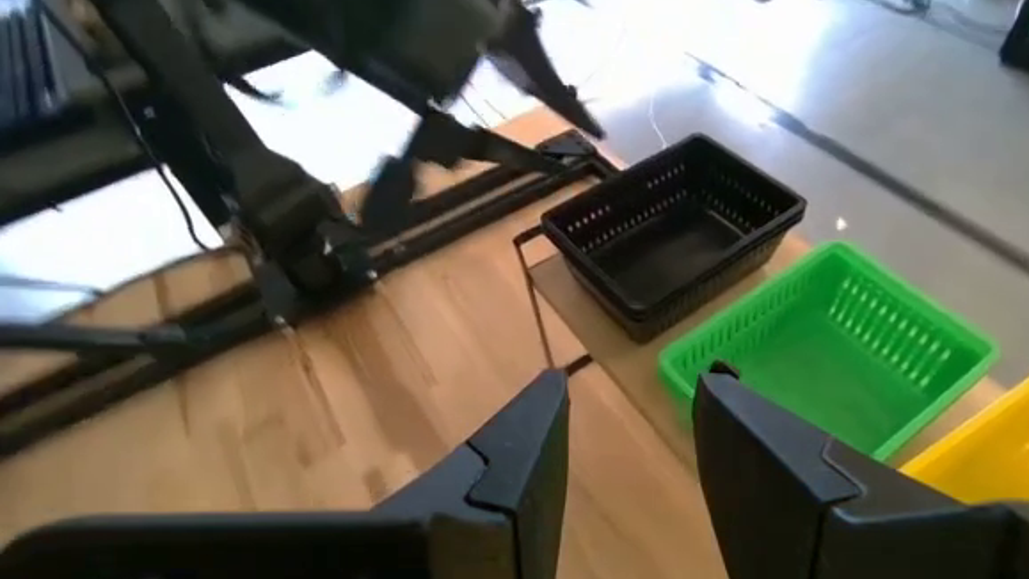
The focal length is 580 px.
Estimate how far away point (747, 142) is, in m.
2.34
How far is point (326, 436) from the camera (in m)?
0.55
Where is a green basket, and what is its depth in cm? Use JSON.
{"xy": [843, 345], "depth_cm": 38.7}
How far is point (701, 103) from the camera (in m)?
2.54
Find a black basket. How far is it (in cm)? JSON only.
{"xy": [681, 222], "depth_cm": 49.7}
